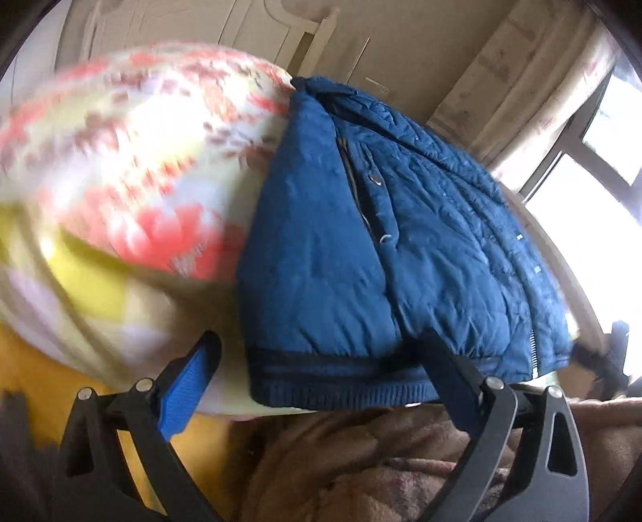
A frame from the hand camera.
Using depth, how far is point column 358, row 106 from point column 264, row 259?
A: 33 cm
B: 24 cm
A: 33 cm
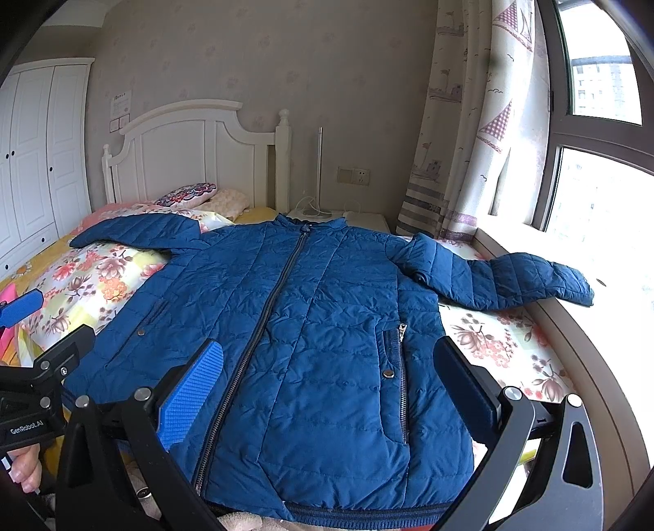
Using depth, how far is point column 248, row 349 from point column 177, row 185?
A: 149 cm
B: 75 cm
A: 149 cm
